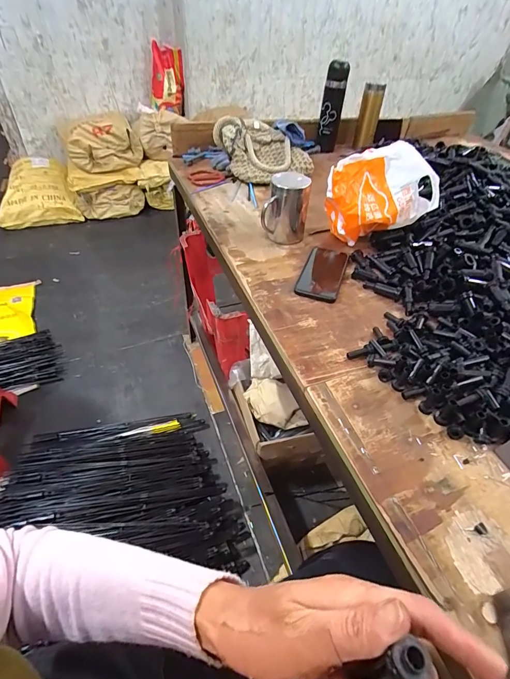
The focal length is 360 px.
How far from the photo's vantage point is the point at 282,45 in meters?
2.20

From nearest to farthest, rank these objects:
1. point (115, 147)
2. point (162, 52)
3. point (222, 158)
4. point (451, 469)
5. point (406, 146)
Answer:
point (451, 469) → point (406, 146) → point (222, 158) → point (115, 147) → point (162, 52)

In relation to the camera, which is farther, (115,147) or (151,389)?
(115,147)

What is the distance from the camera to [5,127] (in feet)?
6.74

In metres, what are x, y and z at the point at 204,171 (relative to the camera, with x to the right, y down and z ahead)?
(-0.136, -0.455, 0.965)

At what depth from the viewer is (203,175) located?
949 millimetres

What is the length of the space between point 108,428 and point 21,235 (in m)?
1.46

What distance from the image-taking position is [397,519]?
14.45 inches

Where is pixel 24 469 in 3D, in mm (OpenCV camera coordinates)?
(-652, 369, 1010)

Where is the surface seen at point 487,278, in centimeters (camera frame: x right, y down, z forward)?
(37.6, -9.9, 57.7)

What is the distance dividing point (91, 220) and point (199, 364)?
129.7 cm

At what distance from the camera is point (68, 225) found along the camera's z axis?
208.9 cm

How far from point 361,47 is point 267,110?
693 mm

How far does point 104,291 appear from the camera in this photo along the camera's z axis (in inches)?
66.31

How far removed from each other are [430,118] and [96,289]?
1.54 metres

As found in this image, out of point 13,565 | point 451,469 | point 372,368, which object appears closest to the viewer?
point 13,565

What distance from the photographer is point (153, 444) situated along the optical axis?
44.86 inches

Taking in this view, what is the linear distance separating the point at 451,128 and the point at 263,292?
1.15 meters

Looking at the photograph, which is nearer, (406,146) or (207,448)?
(406,146)

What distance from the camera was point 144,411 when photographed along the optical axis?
1286 millimetres

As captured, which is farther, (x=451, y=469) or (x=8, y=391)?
(x=8, y=391)

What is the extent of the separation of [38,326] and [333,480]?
133.3cm

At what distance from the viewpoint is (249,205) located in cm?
85.2
